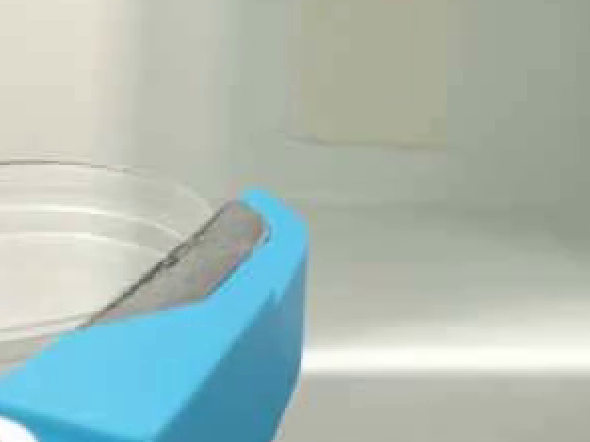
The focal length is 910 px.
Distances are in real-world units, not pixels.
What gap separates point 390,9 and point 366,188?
0.11 m

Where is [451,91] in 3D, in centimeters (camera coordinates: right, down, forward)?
(9.5, -7.9, 55.3)

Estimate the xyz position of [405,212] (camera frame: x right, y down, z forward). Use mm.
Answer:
(65, -5, 544)

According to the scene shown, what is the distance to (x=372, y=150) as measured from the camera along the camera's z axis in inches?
21.82

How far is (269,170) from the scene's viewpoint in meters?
0.55

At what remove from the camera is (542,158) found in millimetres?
568

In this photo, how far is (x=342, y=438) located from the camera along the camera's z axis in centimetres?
33.1

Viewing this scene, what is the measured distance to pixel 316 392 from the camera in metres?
0.33

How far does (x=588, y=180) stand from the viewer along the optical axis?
55.4 centimetres

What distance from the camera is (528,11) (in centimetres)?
54.6

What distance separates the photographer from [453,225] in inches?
20.66

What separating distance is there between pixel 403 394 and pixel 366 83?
0.855ft

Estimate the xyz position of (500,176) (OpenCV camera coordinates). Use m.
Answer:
(0.126, -0.028, 0.569)

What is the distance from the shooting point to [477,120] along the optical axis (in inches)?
22.00
